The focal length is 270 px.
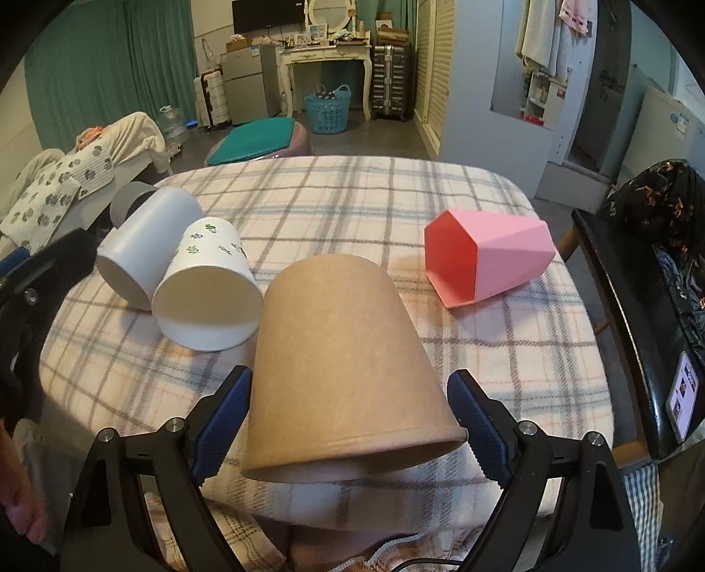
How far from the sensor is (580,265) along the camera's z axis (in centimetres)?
97.6

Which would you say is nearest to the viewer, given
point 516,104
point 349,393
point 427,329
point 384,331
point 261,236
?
point 349,393

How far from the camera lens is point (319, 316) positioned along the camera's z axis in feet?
0.32

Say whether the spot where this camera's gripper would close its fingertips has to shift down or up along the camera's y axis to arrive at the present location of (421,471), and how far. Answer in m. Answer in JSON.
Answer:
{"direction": "down", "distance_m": 0.060}

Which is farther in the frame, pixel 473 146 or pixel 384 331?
pixel 473 146

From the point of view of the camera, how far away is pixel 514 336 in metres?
0.17

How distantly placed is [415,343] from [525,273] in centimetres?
12.7

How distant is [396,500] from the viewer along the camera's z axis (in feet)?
0.37

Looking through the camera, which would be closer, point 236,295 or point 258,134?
point 236,295

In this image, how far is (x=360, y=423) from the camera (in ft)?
0.22

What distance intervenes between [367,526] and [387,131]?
7.207ft

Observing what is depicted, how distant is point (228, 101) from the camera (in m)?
1.90

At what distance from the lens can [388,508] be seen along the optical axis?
0.11 meters

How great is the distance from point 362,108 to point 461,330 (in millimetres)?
2615

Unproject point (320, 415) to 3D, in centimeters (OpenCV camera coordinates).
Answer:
(-0.9, 3.3, 6.9)

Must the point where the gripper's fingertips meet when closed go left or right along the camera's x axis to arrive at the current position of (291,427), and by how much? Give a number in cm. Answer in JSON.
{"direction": "left", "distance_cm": 1.8}

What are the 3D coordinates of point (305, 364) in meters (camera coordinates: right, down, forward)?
(-0.015, 0.022, 0.083)

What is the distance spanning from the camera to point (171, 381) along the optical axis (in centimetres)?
15.6

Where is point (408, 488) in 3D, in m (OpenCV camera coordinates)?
(0.030, 0.104, 0.118)

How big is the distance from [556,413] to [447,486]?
0.09 metres

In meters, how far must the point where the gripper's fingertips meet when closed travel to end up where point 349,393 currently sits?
0.06

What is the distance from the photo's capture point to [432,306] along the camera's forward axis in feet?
0.63

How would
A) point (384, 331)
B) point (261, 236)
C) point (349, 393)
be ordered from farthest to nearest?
point (261, 236) > point (384, 331) > point (349, 393)

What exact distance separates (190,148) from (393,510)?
9.116 feet

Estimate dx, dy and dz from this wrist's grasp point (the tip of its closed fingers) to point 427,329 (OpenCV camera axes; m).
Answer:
(0.050, -0.014, 0.051)

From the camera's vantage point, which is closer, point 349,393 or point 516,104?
point 349,393

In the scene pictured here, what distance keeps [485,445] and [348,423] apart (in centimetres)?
4.6
